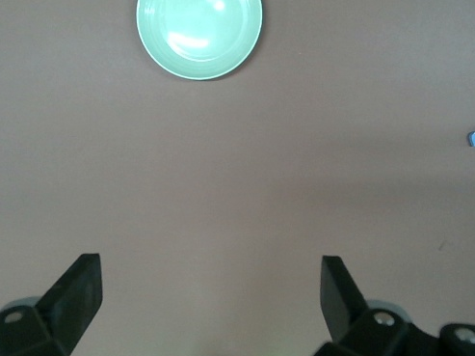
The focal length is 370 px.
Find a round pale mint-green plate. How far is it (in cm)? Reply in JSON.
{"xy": [199, 11], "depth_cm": 60.6}
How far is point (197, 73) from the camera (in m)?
0.61
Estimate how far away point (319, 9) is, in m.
0.60
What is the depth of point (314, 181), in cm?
63.5
